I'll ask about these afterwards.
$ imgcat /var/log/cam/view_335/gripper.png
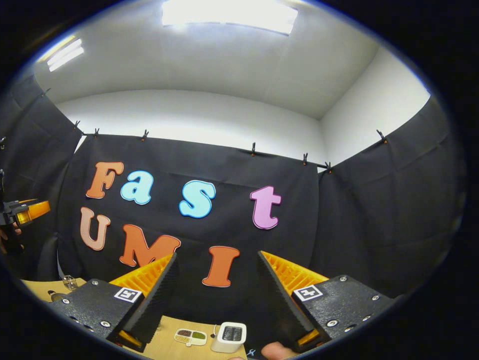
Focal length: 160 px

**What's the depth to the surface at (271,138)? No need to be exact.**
1.6 meters

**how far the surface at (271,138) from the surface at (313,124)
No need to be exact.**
0.7 meters

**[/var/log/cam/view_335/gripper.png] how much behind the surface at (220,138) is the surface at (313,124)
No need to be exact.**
0.3 meters

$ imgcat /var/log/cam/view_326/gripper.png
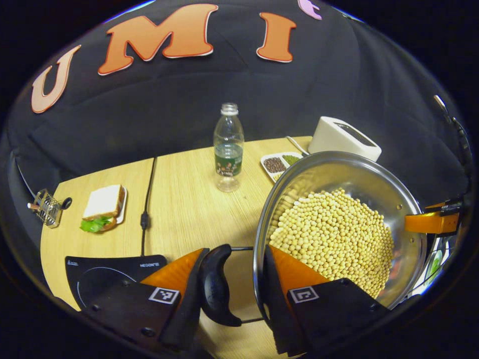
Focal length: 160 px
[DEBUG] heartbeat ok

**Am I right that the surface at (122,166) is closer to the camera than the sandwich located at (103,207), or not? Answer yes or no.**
no

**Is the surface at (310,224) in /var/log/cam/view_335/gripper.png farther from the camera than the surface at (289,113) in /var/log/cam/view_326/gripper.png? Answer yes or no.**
yes

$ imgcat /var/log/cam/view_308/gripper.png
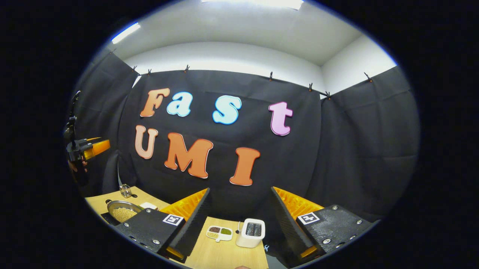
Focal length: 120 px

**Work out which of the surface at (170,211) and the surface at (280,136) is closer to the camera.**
the surface at (170,211)

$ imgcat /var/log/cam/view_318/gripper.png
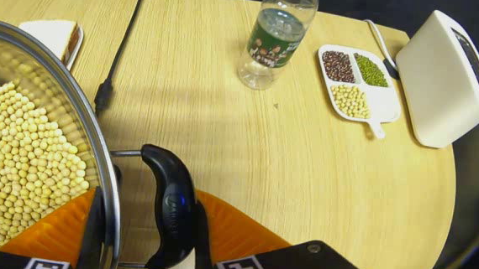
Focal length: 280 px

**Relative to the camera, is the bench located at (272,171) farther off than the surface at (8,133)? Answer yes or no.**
yes

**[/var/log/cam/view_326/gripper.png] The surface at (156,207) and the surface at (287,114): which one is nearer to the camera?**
the surface at (156,207)

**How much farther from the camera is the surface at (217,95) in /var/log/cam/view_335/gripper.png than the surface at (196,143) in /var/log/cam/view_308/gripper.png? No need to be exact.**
1.0 meters

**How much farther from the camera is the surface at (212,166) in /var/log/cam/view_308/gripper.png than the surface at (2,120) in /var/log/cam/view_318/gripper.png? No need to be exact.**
0.5 meters

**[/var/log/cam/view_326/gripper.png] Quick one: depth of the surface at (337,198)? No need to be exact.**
0.2 meters

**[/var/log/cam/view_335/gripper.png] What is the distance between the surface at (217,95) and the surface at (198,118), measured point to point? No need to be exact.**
0.5 meters

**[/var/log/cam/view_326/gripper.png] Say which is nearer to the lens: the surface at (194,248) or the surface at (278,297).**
the surface at (278,297)

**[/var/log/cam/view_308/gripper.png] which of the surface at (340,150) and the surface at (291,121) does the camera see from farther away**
the surface at (291,121)

